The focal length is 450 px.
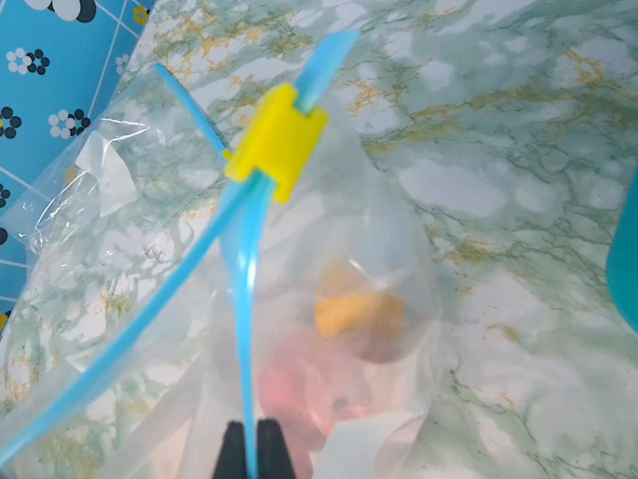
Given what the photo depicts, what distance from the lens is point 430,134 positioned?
416 mm

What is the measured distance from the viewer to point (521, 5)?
417mm

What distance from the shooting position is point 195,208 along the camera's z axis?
50.3cm

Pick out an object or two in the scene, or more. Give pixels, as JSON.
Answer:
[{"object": "slider", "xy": [277, 142]}, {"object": "bag", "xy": [366, 232]}]

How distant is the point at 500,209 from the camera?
37.6cm

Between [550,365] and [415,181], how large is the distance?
0.158m

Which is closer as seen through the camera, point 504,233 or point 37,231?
point 504,233

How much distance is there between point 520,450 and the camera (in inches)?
12.99

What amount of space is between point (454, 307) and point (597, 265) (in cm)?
9.3

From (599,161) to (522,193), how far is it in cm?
5.2

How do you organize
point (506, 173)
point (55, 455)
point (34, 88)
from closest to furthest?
point (506, 173), point (55, 455), point (34, 88)

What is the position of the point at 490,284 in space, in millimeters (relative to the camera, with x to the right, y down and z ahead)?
(121, 28, 364)

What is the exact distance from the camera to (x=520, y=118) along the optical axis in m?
0.390

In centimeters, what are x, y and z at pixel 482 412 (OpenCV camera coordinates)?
(10.6, 10.8, 34.4)

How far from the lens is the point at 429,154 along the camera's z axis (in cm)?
41.0

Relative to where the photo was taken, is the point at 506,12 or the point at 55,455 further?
the point at 55,455

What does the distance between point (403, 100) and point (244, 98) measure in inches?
7.60

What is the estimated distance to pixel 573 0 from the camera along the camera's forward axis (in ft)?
1.313
